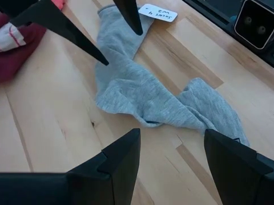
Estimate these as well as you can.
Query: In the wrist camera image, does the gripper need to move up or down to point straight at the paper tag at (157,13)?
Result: Up
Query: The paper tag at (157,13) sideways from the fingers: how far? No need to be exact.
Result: Left: 0.01 metres
